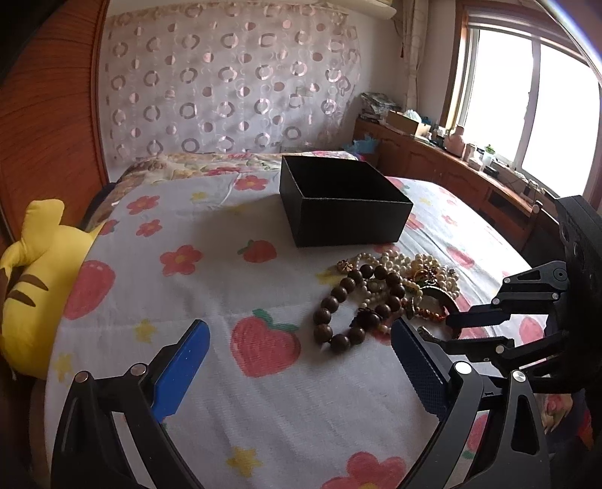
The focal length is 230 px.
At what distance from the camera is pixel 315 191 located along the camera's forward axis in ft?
1.048

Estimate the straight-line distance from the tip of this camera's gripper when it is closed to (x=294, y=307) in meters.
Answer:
0.050

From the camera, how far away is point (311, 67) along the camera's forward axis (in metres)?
1.531

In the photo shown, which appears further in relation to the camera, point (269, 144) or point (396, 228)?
point (269, 144)

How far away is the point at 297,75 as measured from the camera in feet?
5.120

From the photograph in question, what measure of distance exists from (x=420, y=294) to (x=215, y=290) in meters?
0.178

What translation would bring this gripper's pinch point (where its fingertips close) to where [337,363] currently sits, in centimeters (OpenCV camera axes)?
(2.5, 4.0, 1.6)

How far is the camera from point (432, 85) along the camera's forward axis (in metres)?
1.424

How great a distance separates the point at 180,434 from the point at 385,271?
0.205 metres

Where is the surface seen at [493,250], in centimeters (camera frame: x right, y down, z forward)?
(33.2, -0.9, 29.7)

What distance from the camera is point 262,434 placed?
4.10 inches

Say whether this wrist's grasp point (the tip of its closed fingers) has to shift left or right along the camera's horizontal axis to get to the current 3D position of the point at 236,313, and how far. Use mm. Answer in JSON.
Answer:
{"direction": "left", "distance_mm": 49}

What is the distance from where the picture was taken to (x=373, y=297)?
19.1cm

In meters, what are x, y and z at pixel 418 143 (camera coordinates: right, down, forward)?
(0.877, -0.840, 1.417)

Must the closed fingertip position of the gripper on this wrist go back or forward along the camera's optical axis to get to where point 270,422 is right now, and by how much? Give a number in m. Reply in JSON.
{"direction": "back", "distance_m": 0.020}

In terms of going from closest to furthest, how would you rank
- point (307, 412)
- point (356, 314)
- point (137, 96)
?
1. point (307, 412)
2. point (356, 314)
3. point (137, 96)

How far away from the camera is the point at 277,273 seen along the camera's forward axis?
20.6 centimetres

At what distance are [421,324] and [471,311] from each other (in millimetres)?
47

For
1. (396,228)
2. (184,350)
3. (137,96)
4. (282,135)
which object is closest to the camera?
(184,350)

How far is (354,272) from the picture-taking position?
20.4 centimetres

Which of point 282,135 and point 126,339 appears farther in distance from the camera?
point 282,135

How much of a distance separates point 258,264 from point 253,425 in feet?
0.459

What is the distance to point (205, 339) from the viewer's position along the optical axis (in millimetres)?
105

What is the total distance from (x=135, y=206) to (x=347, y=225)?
0.965 ft

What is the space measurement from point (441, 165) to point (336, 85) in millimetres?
1217

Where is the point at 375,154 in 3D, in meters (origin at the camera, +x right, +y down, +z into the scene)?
(0.658, -0.893, 1.827)

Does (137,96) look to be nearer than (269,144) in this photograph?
Yes
